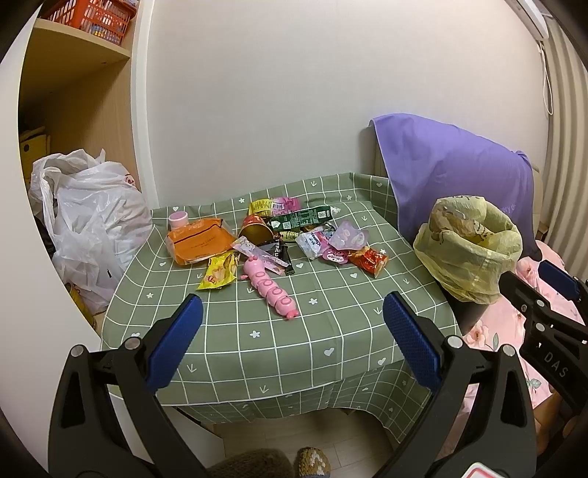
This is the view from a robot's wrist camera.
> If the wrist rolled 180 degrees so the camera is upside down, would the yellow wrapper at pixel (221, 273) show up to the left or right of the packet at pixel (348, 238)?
right
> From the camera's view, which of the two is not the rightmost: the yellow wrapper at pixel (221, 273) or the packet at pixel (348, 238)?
the yellow wrapper
